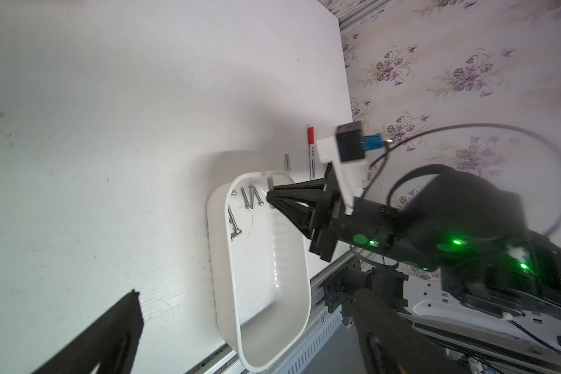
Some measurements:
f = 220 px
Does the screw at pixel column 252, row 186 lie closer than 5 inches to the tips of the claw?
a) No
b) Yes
a)
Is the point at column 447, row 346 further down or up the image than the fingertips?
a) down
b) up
a)
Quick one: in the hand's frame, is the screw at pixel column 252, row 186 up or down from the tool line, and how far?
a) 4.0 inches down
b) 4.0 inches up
a)
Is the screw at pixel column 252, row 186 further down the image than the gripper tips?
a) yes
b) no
b)
